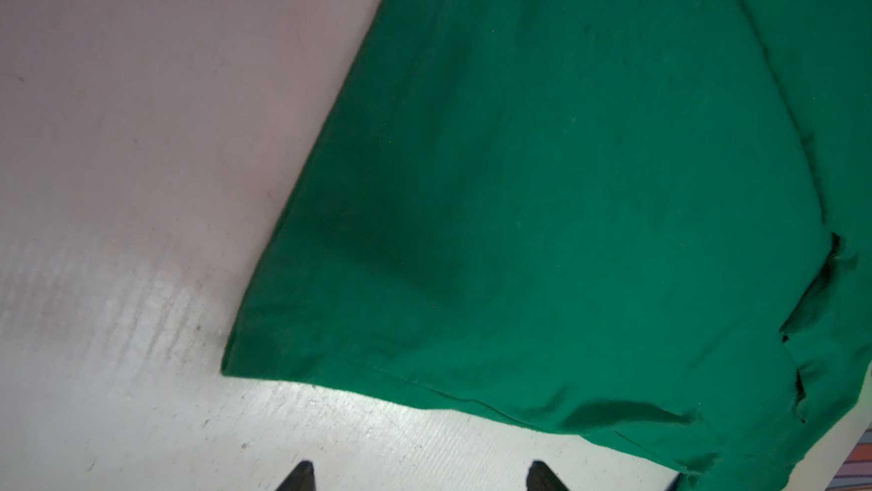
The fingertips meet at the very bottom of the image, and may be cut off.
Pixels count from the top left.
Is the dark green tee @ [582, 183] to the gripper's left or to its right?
right
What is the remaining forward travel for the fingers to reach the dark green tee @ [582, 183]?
3.6 inches
